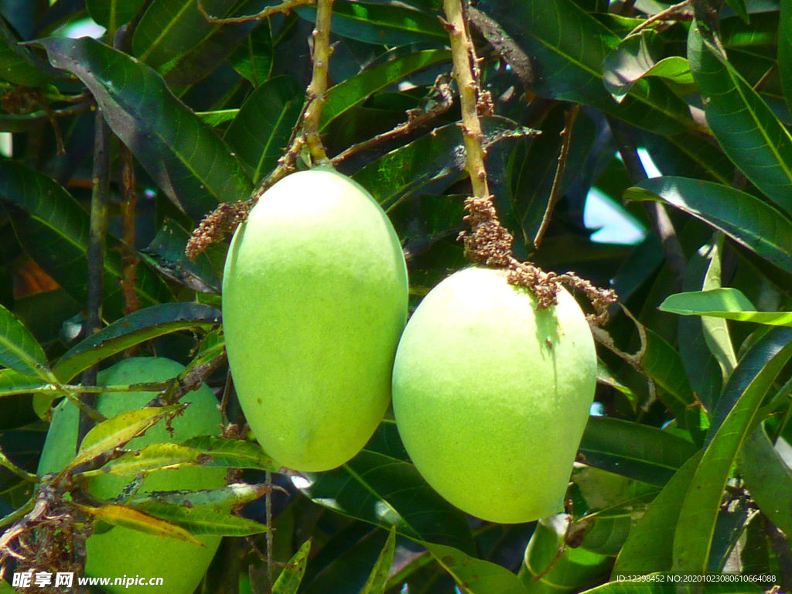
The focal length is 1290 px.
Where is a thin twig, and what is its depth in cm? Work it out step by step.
Position in the image: (96, 255)
Opposite edges: (79, 442), (103, 114)
Apparent span = sqrt((103 - 79)**2 + (442 - 114)**2) = 329 px
Actual span ~ 16.4 cm
Distance = focal length * actual span / apparent span = 1290 * 16.4 / 329 = 64.3 cm
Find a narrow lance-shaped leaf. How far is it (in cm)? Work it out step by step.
Position in the image: (155, 126)
Opposite edges: (48, 37), (235, 200)
Apparent span = sqrt((235 - 48)**2 + (200 - 37)**2) = 248 px
Actual span ~ 11.7 cm
Distance = focal length * actual span / apparent span = 1290 * 11.7 / 248 = 60.9 cm
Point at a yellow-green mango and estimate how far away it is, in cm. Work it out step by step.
Position in the image: (312, 319)
Opposite edges: (310, 470), (318, 168)
Apparent span = sqrt((318 - 310)**2 + (470 - 168)**2) = 302 px
Actual span ~ 11.6 cm
Distance = focal length * actual span / apparent span = 1290 * 11.6 / 302 = 49.5 cm
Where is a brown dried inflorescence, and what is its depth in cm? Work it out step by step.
Position in the image: (520, 272)
Opposite edges: (465, 220), (606, 319)
Apparent span = sqrt((606 - 465)**2 + (319 - 220)**2) = 172 px
Actual span ~ 6.8 cm
Distance = focal length * actual span / apparent span = 1290 * 6.8 / 172 = 51.0 cm
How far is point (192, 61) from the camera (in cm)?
70.8
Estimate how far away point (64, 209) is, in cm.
70.4
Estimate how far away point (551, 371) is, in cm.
48.3
